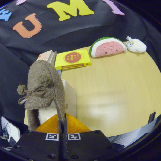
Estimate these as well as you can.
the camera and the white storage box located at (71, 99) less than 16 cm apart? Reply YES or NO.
NO
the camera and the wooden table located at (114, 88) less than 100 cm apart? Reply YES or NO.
YES
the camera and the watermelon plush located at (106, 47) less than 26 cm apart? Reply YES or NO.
NO
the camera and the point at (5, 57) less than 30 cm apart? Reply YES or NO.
NO
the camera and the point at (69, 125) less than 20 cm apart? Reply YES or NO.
YES
